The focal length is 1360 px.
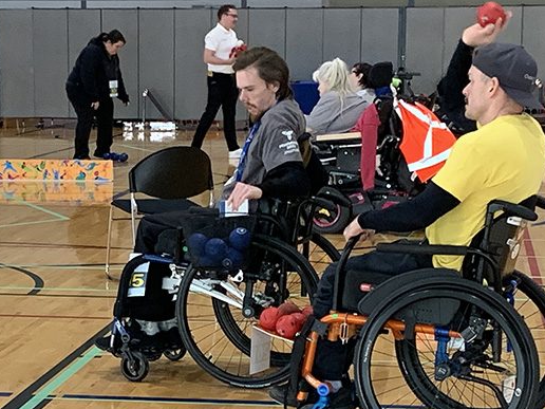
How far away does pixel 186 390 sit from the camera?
496cm

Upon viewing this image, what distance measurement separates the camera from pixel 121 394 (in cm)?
487

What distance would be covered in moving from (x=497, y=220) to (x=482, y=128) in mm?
302

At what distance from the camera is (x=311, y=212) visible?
5215 mm

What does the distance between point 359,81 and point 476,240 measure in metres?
5.62

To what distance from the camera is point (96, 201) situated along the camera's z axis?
10815 mm

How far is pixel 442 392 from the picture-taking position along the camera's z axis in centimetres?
458

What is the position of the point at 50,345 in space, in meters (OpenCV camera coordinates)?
(-0.93, 0.59, 5.65)

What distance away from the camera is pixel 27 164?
40.3 feet

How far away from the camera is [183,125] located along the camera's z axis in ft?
69.0

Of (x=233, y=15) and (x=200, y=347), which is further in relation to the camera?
(x=233, y=15)

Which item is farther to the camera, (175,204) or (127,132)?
(127,132)

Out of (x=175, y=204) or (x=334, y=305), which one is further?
(x=175, y=204)

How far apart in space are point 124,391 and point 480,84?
169cm

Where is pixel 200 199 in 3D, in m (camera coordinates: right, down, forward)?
(-0.58, -0.04, 10.92)

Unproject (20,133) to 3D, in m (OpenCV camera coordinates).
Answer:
(-3.65, -1.03, 19.59)

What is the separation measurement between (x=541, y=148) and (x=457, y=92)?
231 centimetres

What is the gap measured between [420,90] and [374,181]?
11.7 m

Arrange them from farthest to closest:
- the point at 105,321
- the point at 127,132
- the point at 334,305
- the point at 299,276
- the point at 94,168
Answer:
1. the point at 127,132
2. the point at 94,168
3. the point at 105,321
4. the point at 299,276
5. the point at 334,305

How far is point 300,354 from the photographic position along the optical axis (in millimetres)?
4274

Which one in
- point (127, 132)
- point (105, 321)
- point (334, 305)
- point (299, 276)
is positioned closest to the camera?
point (334, 305)

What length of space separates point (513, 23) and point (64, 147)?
7.45 m

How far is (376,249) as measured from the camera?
168 inches
